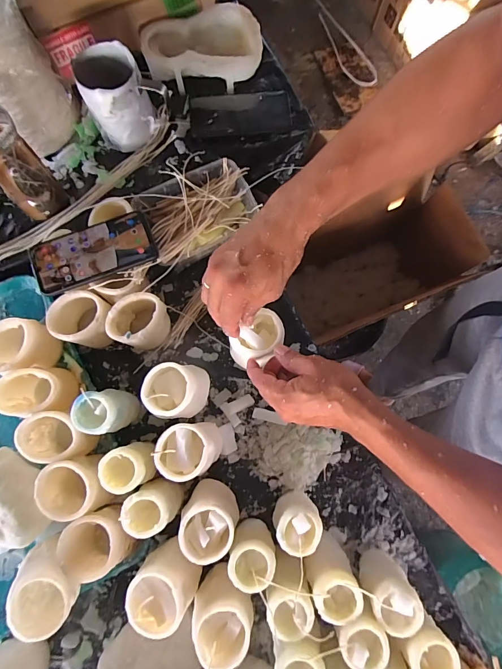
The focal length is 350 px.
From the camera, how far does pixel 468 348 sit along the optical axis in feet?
1.890

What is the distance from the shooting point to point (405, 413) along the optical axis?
1184mm

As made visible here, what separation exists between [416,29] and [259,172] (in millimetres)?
1291

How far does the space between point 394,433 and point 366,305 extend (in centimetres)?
57.6

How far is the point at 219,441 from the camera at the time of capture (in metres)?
0.446

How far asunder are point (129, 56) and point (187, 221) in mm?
222

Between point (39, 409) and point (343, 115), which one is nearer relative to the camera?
point (39, 409)

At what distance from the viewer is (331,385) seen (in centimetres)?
36.0

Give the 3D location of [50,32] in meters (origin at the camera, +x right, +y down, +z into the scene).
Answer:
(-0.291, -0.437, 0.509)

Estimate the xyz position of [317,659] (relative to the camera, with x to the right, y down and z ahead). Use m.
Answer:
(0.068, 0.333, 0.360)

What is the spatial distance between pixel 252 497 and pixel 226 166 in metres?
0.481

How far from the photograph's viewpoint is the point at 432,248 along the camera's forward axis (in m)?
0.871

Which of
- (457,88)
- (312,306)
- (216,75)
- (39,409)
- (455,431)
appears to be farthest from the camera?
(312,306)

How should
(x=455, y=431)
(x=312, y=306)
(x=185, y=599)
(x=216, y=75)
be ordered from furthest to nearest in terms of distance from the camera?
1. (x=312, y=306)
2. (x=216, y=75)
3. (x=455, y=431)
4. (x=185, y=599)

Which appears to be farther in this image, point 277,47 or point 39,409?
point 277,47

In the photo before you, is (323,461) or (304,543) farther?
(323,461)

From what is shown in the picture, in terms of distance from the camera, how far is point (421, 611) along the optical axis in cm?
37.2

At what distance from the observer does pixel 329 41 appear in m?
1.478

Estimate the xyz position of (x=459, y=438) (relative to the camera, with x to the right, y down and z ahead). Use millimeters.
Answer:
(284, 141, 479)

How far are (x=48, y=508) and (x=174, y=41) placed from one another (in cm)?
68.8

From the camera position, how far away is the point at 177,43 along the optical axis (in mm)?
552

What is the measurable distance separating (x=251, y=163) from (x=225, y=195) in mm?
102

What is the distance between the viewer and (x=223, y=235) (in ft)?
1.637
